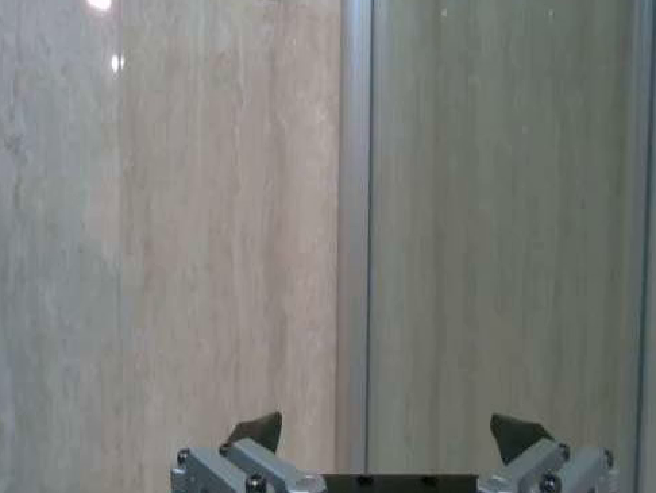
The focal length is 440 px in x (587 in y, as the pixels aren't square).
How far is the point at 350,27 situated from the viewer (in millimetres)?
556

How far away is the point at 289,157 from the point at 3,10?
287mm

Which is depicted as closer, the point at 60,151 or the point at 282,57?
the point at 60,151

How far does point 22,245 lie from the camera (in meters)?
0.453

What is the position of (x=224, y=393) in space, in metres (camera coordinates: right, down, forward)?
(-0.118, 0.129, 0.517)

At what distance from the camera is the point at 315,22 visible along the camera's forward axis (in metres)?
0.556

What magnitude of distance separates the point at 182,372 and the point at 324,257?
0.636 ft

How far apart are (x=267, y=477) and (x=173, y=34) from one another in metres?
0.454

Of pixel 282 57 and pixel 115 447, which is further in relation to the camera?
pixel 282 57

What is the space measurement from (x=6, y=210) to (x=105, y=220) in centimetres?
8.3

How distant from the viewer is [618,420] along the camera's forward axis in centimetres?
24.1

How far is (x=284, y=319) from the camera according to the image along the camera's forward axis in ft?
1.776

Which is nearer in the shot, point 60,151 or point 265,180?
point 60,151

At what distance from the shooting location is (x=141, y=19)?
1.610 ft

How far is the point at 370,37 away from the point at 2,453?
1.682 ft

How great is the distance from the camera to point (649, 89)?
237 mm

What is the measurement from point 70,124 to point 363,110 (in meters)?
0.313

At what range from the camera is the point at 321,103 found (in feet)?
1.833

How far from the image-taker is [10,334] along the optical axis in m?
0.449

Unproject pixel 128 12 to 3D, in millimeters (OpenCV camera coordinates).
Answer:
(-205, -181, 487)

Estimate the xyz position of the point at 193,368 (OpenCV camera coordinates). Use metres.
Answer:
(-0.150, 0.103, 0.505)
